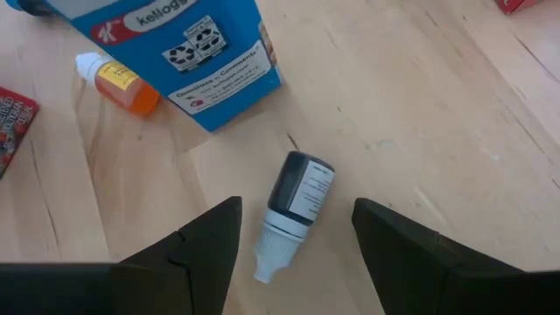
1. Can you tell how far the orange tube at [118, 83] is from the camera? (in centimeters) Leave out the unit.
12.3
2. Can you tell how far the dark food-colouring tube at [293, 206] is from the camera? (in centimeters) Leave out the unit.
9.8
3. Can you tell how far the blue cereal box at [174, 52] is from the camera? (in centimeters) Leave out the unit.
7.9
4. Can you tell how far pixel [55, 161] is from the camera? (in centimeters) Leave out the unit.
14.2
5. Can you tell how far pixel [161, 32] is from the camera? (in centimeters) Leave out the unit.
7.2
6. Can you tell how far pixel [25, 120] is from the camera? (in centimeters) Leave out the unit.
14.8
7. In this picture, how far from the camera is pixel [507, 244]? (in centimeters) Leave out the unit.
9.8
